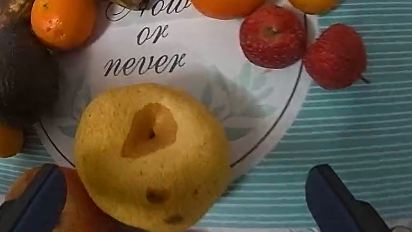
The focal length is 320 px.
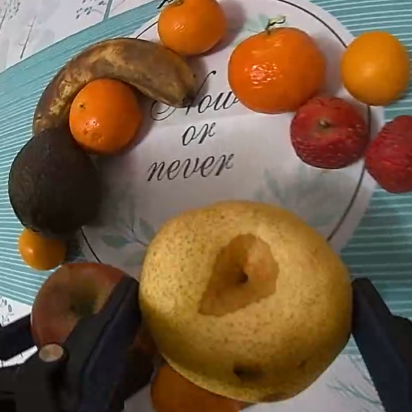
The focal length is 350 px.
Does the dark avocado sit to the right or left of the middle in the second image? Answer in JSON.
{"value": "left"}

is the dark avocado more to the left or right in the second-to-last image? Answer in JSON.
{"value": "left"}

